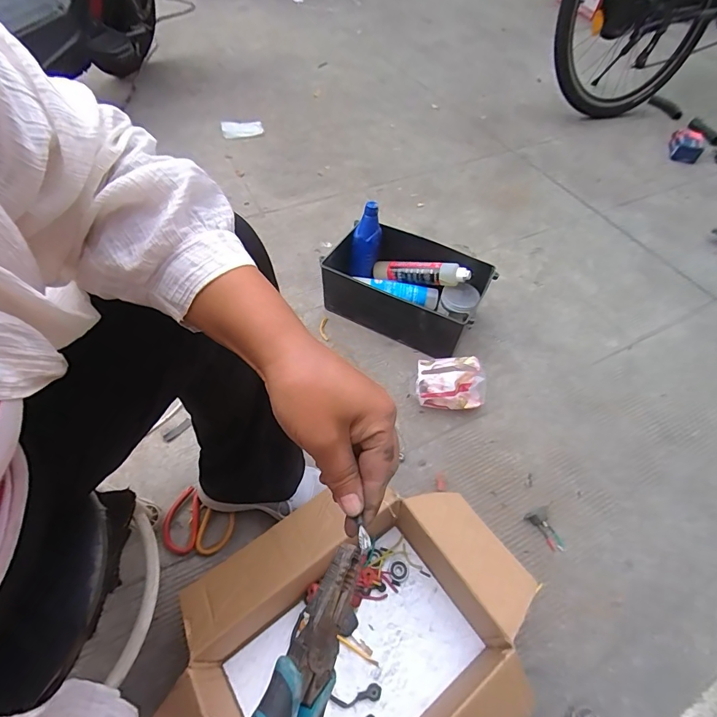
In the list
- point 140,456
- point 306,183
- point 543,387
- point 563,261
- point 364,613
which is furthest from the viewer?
point 306,183

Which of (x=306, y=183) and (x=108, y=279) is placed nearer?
(x=108, y=279)

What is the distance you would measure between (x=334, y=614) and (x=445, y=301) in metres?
0.749

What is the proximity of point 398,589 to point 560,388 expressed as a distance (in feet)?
1.739

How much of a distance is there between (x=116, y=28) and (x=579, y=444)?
6.348ft

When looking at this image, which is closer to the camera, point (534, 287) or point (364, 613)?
point (364, 613)

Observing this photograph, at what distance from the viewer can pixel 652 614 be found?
2.031ft

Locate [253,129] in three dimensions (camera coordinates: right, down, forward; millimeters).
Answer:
(-369, -807, 1418)

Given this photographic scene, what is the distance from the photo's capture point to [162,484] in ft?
2.262

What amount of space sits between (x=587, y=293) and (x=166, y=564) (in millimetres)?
1099

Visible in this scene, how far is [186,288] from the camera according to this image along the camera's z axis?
26.7cm

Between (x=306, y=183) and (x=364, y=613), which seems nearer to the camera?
(x=364, y=613)

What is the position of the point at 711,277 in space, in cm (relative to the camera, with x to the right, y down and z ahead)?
(98.0, -22.6, 111.6)

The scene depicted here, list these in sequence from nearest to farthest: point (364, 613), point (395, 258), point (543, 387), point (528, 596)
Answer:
point (528, 596), point (364, 613), point (543, 387), point (395, 258)

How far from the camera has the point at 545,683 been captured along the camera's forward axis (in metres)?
0.562

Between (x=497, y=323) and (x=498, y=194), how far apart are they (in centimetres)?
53.7

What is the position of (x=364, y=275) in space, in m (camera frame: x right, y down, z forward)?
(0.014, -0.195, 0.943)

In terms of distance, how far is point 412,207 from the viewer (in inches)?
46.39

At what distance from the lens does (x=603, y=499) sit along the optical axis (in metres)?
0.717

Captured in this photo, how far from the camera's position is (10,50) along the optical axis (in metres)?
0.220

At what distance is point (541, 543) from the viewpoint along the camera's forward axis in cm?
66.4

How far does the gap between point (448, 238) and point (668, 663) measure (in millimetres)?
978

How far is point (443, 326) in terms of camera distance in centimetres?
78.8
